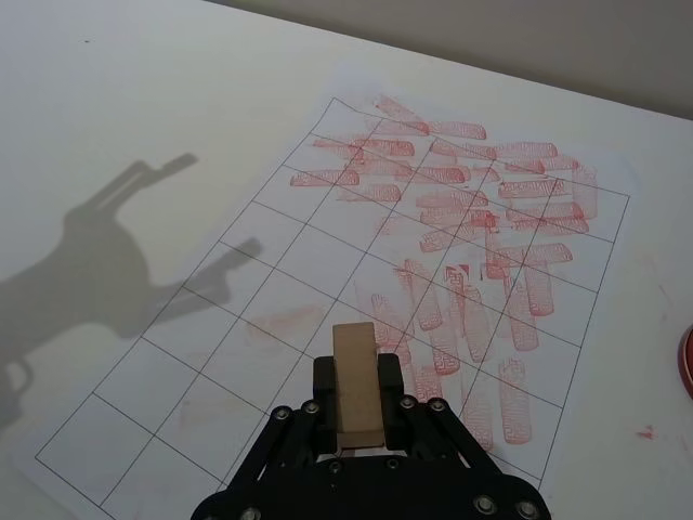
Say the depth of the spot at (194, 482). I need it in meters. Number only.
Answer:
0.178
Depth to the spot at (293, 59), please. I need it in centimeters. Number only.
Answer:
31.3
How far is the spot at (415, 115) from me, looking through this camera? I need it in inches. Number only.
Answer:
11.0
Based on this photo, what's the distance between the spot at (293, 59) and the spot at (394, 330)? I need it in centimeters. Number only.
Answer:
22.0
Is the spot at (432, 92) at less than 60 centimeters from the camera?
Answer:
Yes
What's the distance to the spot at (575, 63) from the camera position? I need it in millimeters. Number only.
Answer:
300
